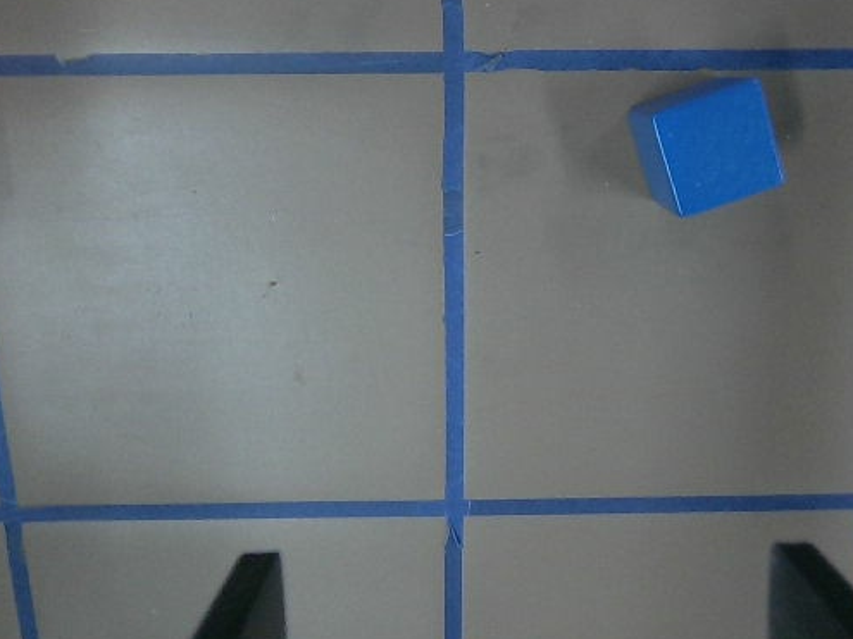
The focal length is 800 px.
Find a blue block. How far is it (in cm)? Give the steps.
Pixel: (705, 138)
Opposite edges: (690, 89), (726, 202)
Apparent size = √((726 - 690)² + (202 - 89)²) = 119 px
Real size ≈ 5.3 cm
Depth = focal length · real size / apparent size = 800 · 5.3 / 119 = 35.6 cm
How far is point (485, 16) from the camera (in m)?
0.383
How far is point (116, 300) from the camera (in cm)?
41.5
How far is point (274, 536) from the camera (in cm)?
45.1
